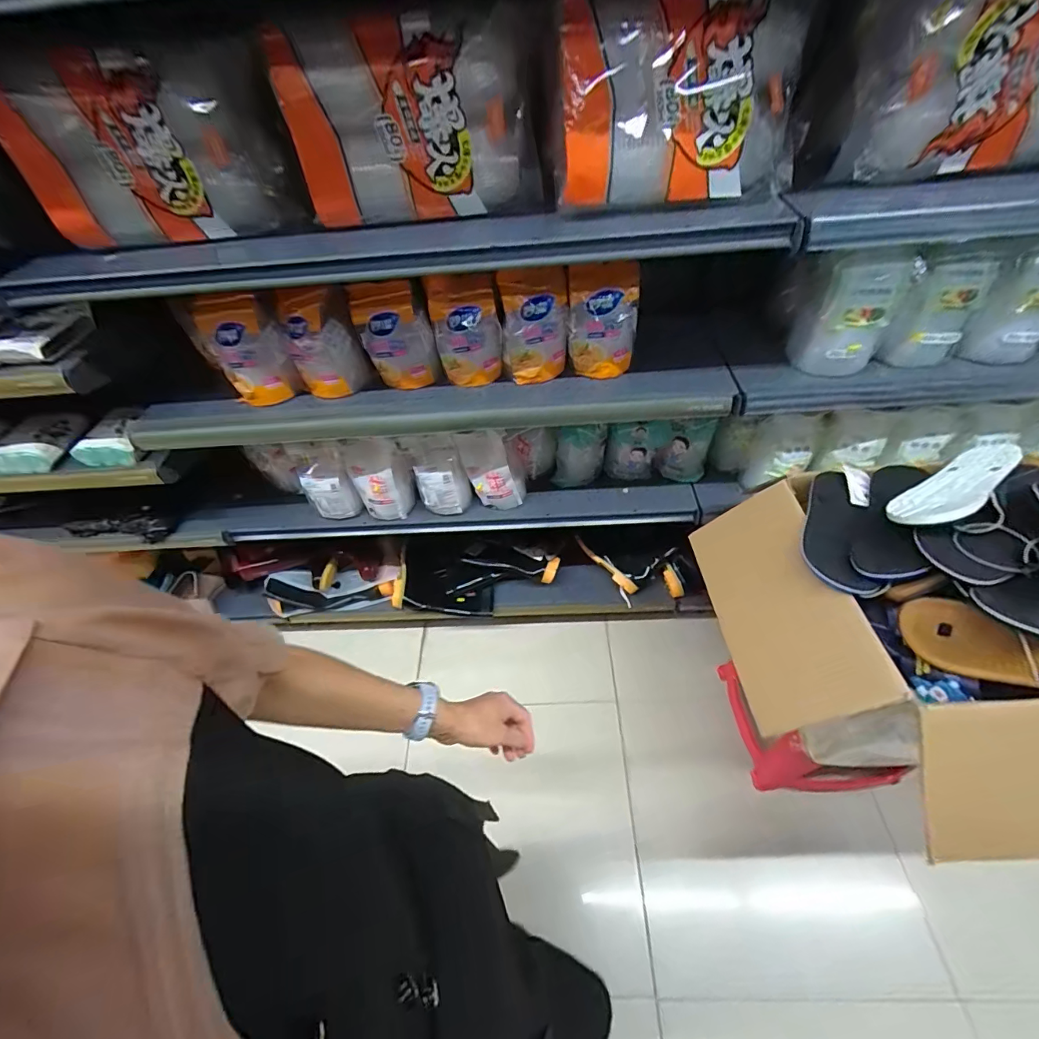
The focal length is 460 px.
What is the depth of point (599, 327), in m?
0.817
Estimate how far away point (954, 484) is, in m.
0.647
